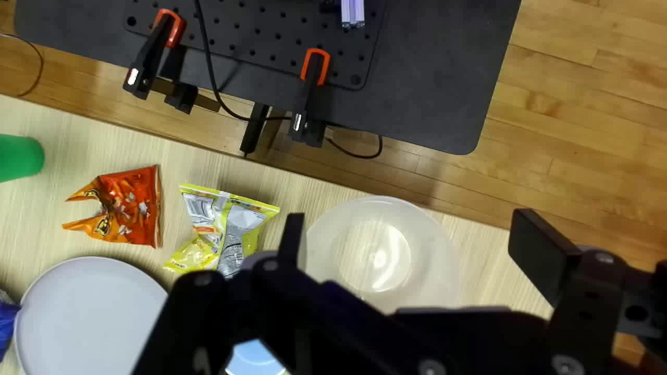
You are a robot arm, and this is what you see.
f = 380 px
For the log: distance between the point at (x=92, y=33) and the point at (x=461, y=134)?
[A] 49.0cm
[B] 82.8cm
A
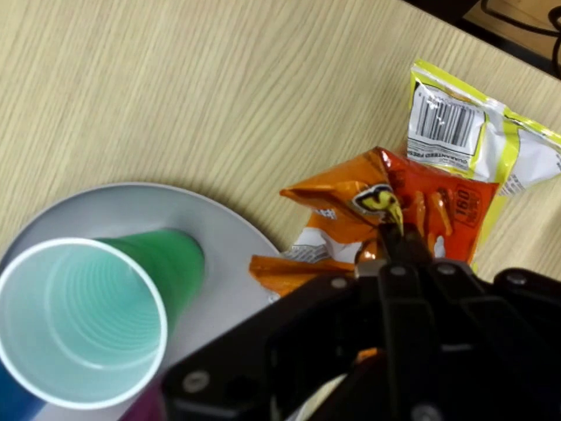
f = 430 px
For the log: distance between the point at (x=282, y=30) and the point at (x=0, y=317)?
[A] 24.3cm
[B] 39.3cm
A
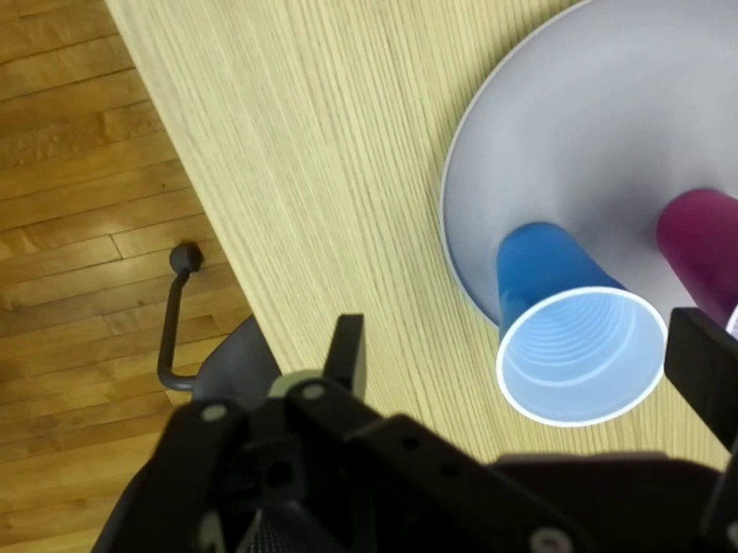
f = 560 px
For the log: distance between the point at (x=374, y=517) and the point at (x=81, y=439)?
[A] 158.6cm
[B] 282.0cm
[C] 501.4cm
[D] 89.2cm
A
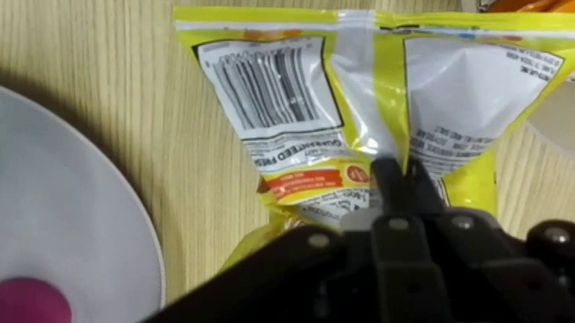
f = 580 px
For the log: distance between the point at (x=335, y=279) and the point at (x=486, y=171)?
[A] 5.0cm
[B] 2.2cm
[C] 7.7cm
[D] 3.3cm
C
